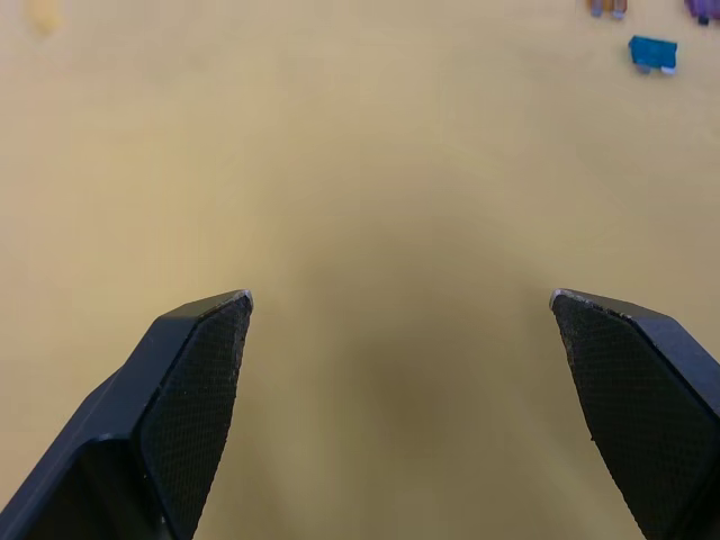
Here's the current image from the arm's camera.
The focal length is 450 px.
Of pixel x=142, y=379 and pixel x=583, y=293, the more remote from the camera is pixel x=583, y=293.
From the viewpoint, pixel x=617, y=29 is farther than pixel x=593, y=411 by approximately 0.105 metres.
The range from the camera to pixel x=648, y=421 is 0.069 metres.
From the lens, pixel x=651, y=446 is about 0.068 metres away.
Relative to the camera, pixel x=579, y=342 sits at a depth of 0.092 metres.
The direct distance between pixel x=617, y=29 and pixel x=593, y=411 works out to 0.181 metres.
